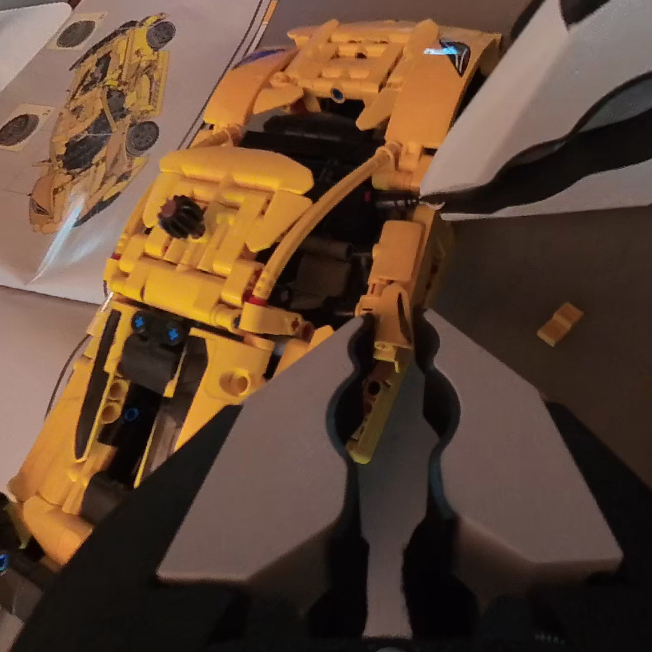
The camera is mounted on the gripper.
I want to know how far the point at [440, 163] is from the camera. Maybe 136 millimeters.
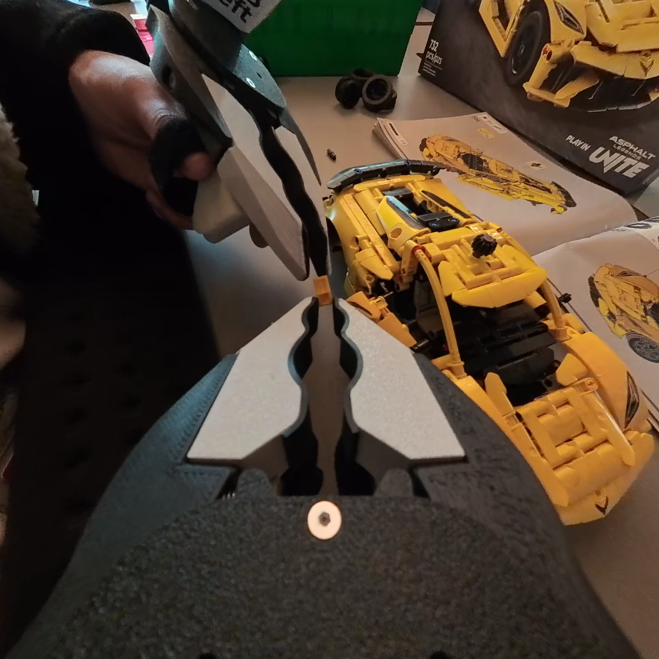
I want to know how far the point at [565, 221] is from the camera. Maybe 276 millimeters.
